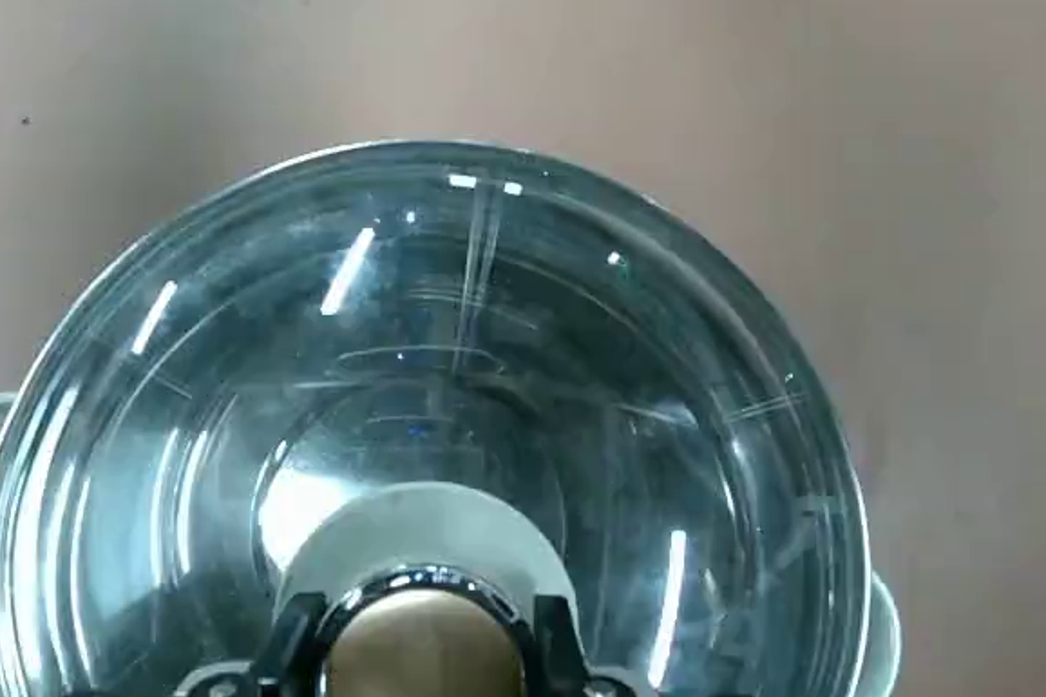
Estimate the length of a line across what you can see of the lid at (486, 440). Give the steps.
Real size ≈ 22.1 cm
Edge pixels: (4, 430), (844, 448)
Size in the image = √((844 − 4)² + (448 − 430)²) = 840 px
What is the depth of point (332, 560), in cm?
15.0
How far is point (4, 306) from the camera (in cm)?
31.9
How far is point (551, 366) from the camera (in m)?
0.215
